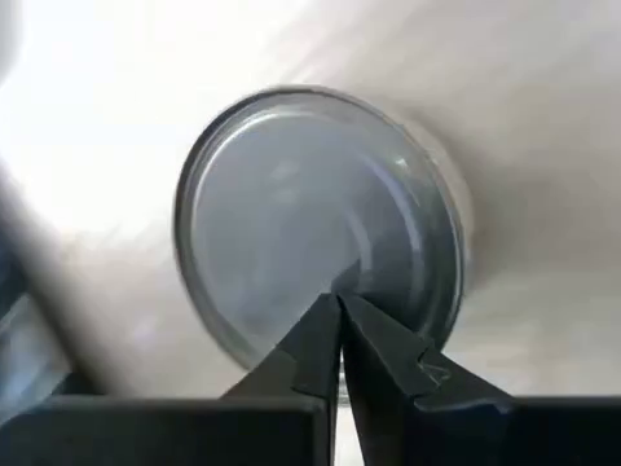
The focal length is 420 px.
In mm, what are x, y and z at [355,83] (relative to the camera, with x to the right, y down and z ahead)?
(14, -45, 128)

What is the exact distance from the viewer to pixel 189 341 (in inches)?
7.91

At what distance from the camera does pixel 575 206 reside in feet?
0.357

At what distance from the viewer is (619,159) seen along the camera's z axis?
102 millimetres

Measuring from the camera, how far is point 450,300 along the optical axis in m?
0.105

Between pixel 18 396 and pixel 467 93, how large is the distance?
30.0cm

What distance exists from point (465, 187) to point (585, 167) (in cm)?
2.9

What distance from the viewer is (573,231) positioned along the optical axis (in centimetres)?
11.0

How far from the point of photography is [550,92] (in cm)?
10.5

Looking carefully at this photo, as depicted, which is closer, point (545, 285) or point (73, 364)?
point (545, 285)

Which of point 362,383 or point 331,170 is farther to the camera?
point 331,170

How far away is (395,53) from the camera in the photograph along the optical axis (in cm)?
12.1

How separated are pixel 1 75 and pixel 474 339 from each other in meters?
0.261

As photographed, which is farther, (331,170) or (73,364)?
(73,364)

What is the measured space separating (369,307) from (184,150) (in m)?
0.111

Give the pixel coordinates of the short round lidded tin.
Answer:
(320,227)

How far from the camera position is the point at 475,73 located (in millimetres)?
112

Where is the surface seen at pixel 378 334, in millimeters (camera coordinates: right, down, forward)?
(13, 19, 80)
